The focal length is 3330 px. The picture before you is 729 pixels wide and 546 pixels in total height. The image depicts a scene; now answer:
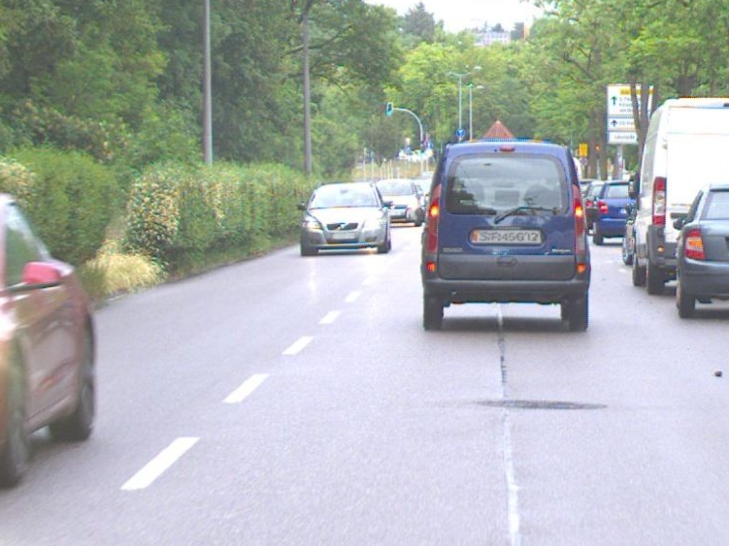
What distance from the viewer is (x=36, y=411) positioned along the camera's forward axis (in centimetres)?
1623

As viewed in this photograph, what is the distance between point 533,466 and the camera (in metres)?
17.1

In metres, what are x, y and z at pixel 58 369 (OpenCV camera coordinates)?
(-1.50, 0.47, 16.48)

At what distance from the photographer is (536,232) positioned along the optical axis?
31.1 m

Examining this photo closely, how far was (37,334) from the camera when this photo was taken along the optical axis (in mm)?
16398

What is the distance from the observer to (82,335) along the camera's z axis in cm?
1757

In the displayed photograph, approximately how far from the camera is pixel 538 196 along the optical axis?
31.1 metres

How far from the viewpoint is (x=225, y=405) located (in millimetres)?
21367

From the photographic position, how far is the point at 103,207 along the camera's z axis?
39303 mm

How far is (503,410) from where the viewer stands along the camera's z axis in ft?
68.2

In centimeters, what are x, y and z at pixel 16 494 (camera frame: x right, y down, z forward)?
(-162, 102, 1563)

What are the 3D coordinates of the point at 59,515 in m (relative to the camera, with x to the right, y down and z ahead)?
(-1.33, 1.05, 14.67)
